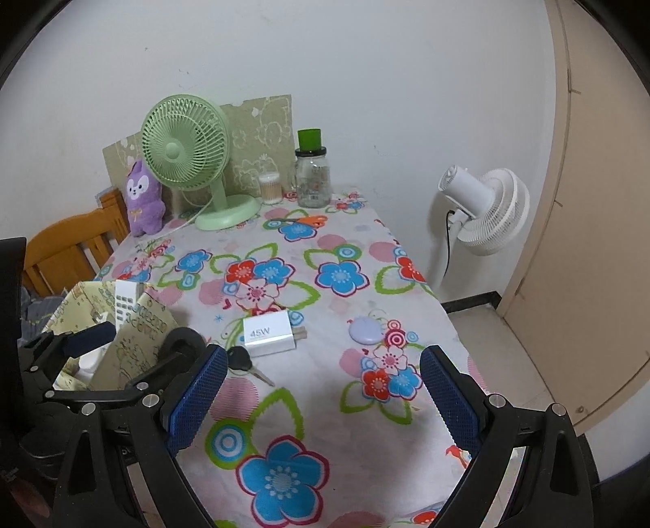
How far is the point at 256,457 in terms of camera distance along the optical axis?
184mm

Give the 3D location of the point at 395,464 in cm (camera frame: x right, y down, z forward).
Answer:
(6.5, 16.8, 17.2)

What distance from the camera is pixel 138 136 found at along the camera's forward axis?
18.72 inches

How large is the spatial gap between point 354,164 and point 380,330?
0.536m

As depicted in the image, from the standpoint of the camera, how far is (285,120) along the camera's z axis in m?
0.554

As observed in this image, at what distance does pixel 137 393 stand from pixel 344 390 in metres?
0.196

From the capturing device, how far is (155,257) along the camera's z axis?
1.522 feet

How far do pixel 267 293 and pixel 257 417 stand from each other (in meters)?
0.183

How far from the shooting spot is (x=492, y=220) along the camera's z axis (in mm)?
543

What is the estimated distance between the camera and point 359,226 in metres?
0.498

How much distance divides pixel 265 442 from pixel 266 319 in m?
0.141

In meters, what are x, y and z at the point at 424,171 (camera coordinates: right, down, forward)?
(0.320, -0.337, 0.692)

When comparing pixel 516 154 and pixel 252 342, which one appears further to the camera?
pixel 516 154

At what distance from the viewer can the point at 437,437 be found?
18.6 centimetres

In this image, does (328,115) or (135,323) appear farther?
(328,115)

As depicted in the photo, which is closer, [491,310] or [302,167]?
[302,167]

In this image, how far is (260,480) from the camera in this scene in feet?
0.543

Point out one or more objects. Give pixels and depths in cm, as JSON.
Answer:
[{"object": "black key", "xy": [243, 362], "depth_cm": 26.5}, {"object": "round lilac case", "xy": [366, 331], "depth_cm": 29.0}, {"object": "yellow patterned box", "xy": [133, 353], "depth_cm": 19.5}]
